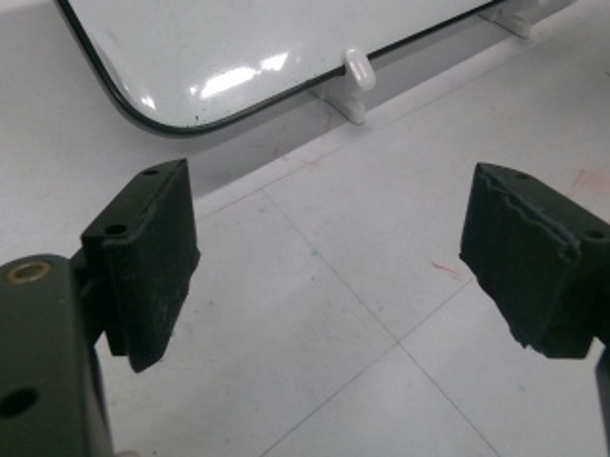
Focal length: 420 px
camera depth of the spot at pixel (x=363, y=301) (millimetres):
169
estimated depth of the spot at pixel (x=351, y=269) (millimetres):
178
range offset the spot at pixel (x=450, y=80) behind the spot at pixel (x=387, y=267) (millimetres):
85
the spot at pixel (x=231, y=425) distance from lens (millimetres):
138
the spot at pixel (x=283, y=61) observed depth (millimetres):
193
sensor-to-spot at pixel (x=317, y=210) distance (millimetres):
194
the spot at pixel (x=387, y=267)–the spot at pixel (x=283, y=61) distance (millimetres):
106
